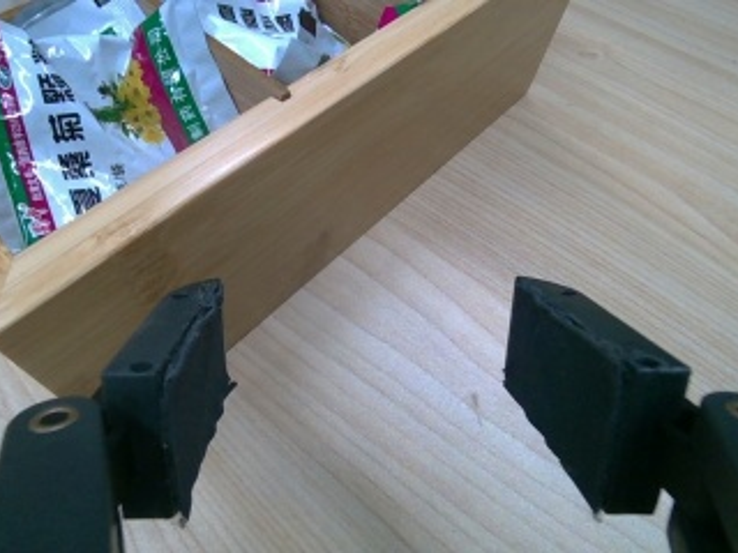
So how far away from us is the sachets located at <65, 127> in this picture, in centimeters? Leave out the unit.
11.3
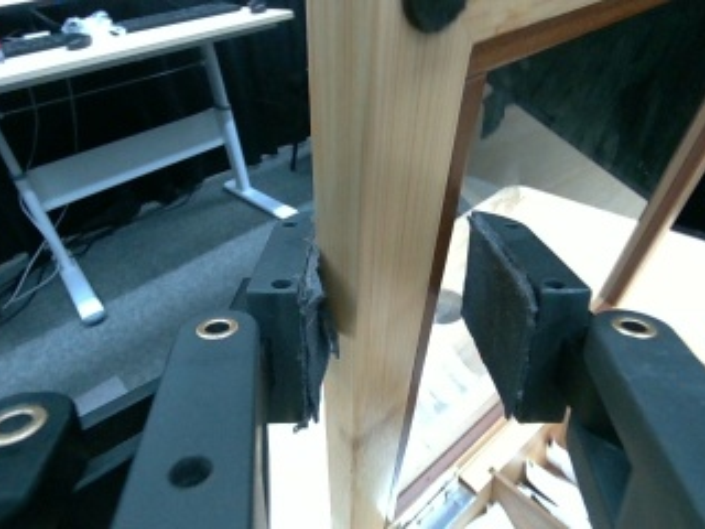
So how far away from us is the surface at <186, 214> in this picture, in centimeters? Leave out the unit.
204.5
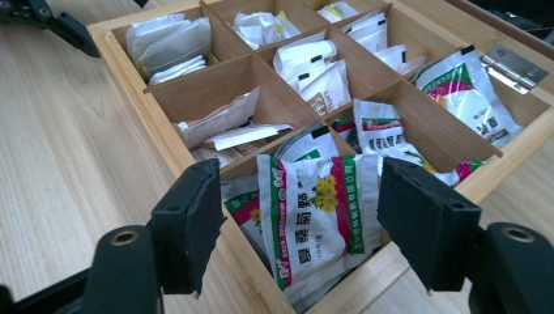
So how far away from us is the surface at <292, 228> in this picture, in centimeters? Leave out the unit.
12.9
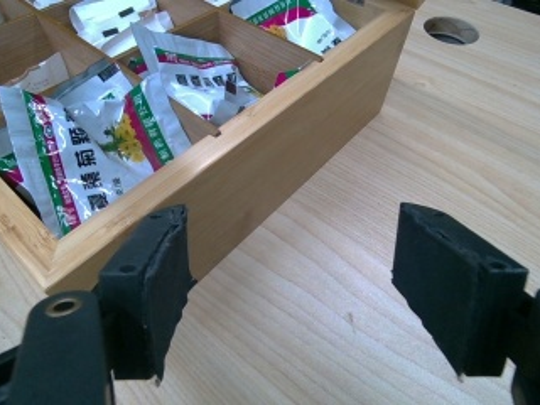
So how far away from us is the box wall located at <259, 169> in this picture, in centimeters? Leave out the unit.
16.8
